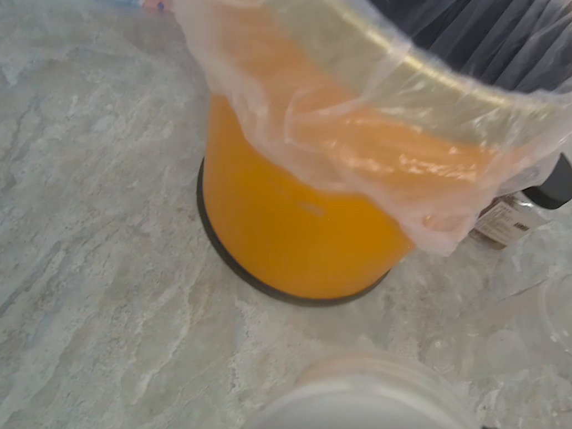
What's farther from the viewpoint: pixel (73,128) or pixel (423,212)?
It's pixel (73,128).
Now find how far pixel (110,302) is from pixel (423,212). Measure in m.
Somewhere around 0.265 metres.
Pixel (110,302) or pixel (227,4): which one is farther away from the camera?
Pixel (110,302) is farther.
Which has the larger distance to the camera, pixel (80,270) or pixel (259,141)?
Probably pixel (80,270).
Please compute the straight-line distance between pixel (227,4) and pixel (73,128). Measure in m.
It's about 0.294 metres.
How far does the camera sit from pixel (277,15) in m?
The depth is 0.152 metres.
